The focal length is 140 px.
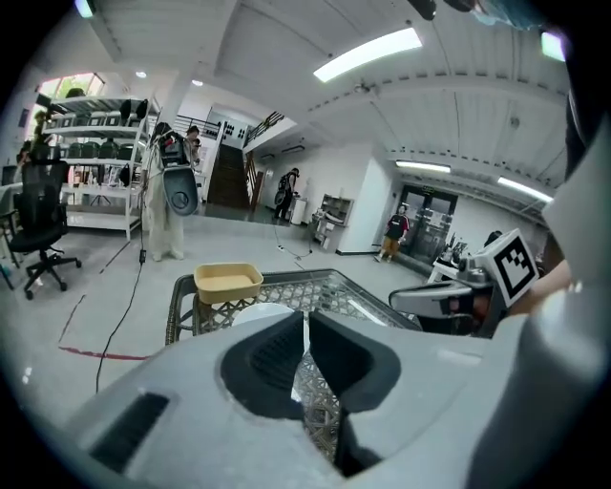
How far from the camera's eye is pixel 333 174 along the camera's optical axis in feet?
11.67

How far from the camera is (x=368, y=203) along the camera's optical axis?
335.1 cm

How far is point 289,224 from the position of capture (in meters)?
3.68

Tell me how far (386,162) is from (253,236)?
149.42 inches

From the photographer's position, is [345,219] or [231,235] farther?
[345,219]

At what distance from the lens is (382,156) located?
3.08 m

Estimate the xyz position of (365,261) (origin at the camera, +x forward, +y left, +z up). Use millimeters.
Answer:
(3407, -1517, -525)

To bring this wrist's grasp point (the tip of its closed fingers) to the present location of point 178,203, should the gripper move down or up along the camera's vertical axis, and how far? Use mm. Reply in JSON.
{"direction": "up", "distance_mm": 383}

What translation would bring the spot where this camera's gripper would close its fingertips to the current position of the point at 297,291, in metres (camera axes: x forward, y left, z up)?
(0.336, 0.030, -0.112)

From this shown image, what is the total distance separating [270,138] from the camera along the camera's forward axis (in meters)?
3.83

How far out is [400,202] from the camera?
14.667 ft

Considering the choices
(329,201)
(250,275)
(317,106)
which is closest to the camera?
(250,275)

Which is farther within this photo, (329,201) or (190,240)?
(329,201)

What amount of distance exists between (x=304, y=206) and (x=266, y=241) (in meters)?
1.71

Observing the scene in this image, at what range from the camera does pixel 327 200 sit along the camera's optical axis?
3.58 meters

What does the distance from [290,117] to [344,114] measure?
111.8 cm

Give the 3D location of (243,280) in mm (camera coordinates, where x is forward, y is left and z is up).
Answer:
(396, 176, -118)

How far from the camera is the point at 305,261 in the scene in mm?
2449

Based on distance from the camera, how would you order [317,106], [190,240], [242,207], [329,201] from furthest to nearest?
[242,207] → [329,201] → [317,106] → [190,240]

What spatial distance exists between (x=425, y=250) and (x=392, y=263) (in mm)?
1231

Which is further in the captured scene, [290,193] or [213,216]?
[290,193]

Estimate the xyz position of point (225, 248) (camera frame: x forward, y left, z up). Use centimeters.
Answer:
(201.3, 117.9, -13.0)

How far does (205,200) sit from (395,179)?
571.2 cm

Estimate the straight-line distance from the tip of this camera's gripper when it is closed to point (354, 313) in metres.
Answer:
0.37

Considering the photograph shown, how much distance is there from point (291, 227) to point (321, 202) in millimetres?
1120

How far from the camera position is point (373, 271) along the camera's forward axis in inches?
112.54

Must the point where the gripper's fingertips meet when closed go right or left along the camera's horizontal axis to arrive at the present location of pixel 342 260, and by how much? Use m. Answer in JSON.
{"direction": "right", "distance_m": 0.814}
